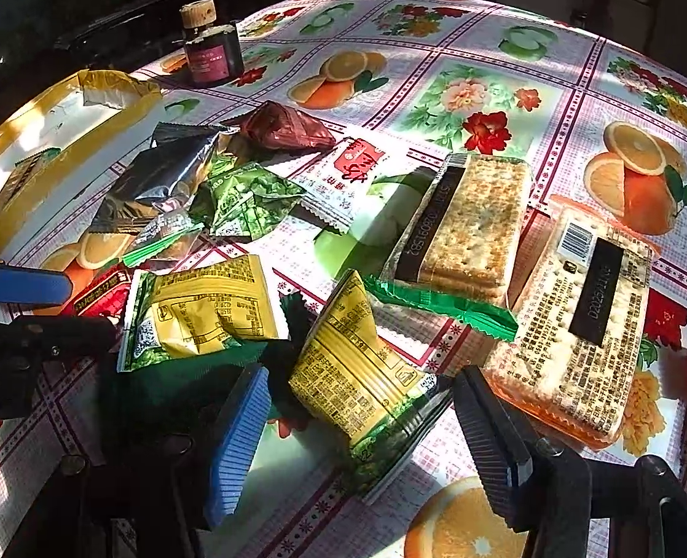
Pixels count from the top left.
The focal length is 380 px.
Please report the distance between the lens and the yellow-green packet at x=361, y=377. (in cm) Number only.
10.9

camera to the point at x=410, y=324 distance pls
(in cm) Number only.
15.0

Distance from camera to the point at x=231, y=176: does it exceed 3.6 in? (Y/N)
Y.

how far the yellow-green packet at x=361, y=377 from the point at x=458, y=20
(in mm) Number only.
359

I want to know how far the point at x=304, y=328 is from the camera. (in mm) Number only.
144

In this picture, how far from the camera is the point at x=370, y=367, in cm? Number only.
11.0

